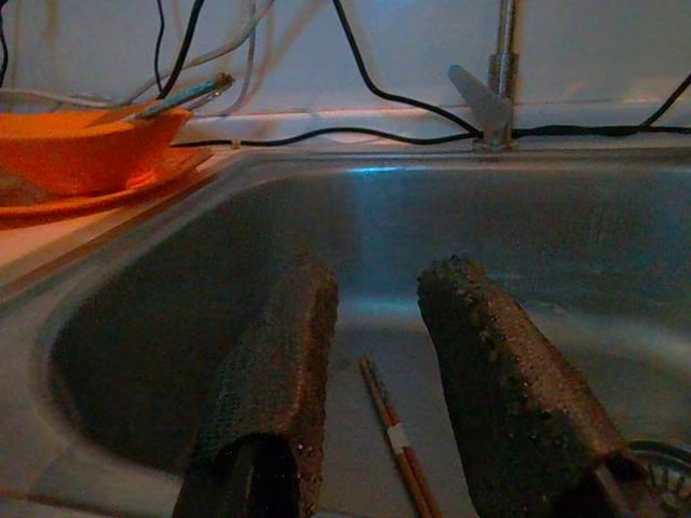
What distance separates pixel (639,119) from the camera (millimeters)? approx. 424mm
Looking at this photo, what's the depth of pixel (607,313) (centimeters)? approx. 39.9cm
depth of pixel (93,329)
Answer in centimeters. approx. 21.0cm
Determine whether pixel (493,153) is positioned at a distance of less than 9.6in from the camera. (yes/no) no
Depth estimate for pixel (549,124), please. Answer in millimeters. approx. 446mm
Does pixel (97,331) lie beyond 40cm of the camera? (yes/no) no
